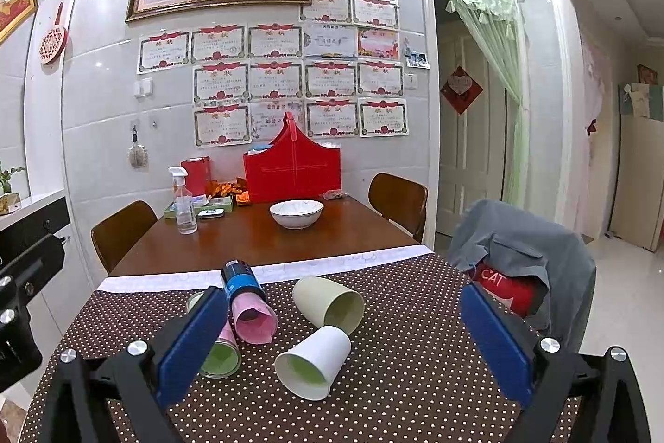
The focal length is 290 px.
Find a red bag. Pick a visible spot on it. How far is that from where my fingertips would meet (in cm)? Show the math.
Where the fingertips would meet: pixel (345, 285), depth ≈ 12.9 cm
Red bag: pixel (291, 170), depth ≈ 117.5 cm
Forward = object depth - fingertip depth = 117.5 - 12.9 = 104.6 cm
Right of the fingertips ≈ -21.6 cm
Down from the fingertips ≈ -18.7 cm
Total distance = √(forward² + right² + down²) = √(104.6² + (-21.6)² + (-18.7)²) = 108.4 cm
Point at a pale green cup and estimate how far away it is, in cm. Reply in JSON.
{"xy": [330, 304], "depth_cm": 37.6}
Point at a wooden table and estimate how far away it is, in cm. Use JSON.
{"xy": [258, 244], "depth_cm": 75.2}
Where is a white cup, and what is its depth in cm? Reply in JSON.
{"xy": [313, 360], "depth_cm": 27.7}
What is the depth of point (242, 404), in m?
0.272
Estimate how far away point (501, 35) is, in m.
1.516
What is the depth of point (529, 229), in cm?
65.2
